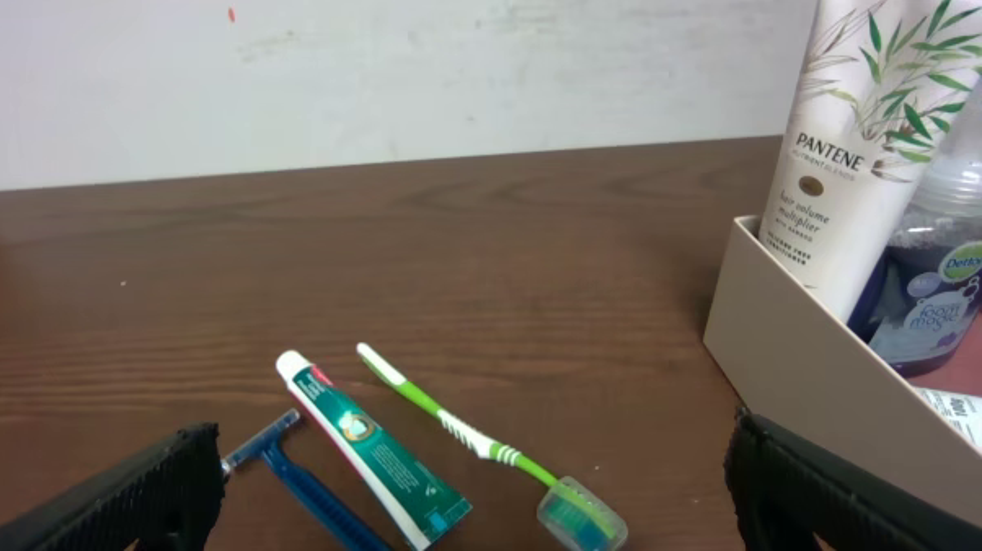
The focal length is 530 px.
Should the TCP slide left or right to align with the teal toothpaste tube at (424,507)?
left
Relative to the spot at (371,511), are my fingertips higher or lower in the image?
Higher.
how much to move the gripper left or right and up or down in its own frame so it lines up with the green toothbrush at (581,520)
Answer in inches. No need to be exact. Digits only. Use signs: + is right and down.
[2, 5]
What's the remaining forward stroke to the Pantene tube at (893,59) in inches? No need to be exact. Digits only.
6
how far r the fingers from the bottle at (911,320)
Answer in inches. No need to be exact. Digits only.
11
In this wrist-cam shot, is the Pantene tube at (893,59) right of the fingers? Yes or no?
Yes.
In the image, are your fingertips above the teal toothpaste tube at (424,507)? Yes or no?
Yes.
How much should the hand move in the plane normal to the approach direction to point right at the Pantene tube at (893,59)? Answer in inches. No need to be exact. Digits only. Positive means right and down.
[6, -2]
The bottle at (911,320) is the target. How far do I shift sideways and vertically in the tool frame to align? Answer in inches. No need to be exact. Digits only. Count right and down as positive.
[9, 3]
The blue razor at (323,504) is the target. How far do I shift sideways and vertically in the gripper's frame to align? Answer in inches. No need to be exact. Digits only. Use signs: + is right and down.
[-3, 6]
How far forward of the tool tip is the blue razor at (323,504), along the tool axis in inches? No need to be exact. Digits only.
4
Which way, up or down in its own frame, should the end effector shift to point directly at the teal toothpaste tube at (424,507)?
down
